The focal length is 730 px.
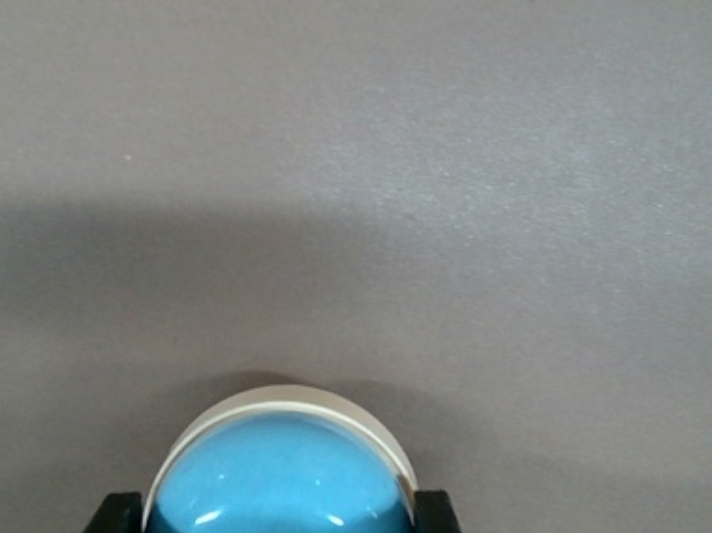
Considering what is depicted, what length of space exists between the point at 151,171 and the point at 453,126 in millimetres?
79

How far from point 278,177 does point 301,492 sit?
0.274ft

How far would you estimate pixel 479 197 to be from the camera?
19.1 cm

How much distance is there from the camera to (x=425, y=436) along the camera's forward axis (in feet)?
0.636

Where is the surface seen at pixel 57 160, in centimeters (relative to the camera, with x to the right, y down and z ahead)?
(-7.8, -2.8, 18.7)

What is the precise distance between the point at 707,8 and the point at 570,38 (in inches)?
1.42

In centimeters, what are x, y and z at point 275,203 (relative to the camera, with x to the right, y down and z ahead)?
(-2.1, -1.6, 18.9)

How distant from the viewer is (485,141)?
0.190 m

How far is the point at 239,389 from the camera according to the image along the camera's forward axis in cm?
19.1

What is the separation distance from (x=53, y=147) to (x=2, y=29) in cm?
3.3

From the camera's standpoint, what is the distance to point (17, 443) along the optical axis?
0.625 ft

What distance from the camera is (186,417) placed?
0.192 meters

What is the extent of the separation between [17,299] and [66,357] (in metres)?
0.020

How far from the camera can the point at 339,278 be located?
0.191m

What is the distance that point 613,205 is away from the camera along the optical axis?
0.192 m

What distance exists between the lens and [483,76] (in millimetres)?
189

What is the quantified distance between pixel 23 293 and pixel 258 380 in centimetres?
6.6

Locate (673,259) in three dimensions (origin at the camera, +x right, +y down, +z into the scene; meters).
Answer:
(0.083, -0.002, 0.193)
